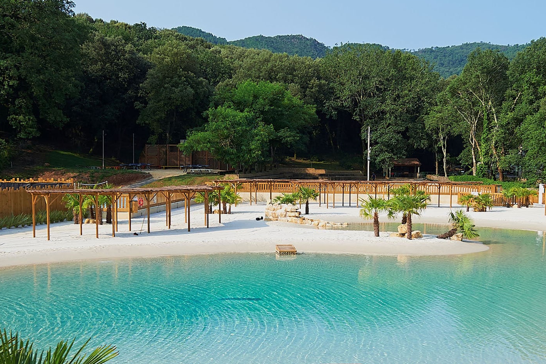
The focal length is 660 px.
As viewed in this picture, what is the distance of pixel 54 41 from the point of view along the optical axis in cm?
5185

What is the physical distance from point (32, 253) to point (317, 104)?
54194 millimetres

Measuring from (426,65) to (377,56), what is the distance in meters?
8.22

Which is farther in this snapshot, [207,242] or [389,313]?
[207,242]

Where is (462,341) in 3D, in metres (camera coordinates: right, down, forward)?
(3.90, 3.27, 13.10)

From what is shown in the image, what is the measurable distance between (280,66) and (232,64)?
18.5 feet

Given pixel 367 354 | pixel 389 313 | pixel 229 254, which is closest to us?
pixel 367 354

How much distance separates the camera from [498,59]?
6286 cm

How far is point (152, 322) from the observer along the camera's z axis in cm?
1461

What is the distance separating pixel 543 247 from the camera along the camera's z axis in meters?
27.3

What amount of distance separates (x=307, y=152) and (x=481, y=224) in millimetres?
42166

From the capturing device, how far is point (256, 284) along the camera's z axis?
19.1 meters

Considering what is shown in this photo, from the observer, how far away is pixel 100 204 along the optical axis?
107ft

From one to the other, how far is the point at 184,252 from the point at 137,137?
46453mm

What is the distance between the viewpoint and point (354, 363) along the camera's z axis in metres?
11.3

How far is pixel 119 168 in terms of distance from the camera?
57.9 metres

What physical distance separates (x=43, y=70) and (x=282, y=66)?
30.1 metres

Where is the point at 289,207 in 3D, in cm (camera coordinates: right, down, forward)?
(94, 147, 3614)

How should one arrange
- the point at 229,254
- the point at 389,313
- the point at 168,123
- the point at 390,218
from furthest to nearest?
the point at 168,123 > the point at 390,218 > the point at 229,254 > the point at 389,313

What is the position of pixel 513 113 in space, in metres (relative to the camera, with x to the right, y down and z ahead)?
(21.54, -6.07, 58.40)

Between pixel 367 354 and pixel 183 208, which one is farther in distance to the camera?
pixel 183 208

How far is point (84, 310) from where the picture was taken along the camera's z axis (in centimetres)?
1583

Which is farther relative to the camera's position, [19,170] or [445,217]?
[19,170]
